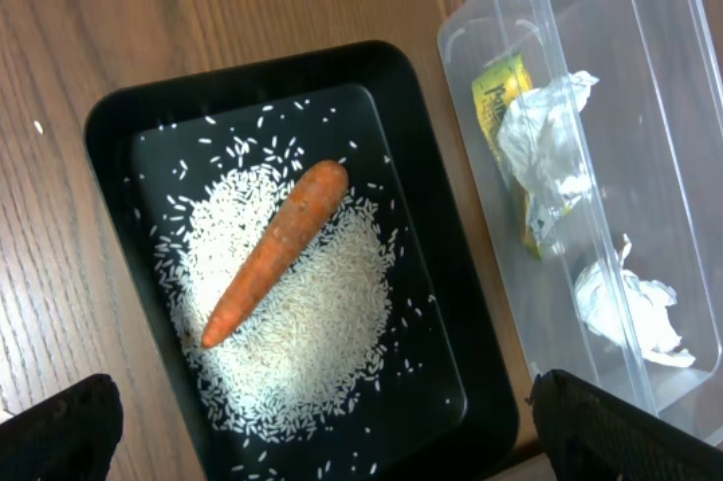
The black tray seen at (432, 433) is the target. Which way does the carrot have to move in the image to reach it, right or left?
Right

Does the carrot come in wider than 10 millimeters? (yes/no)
Yes

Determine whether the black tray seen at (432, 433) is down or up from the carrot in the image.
Down

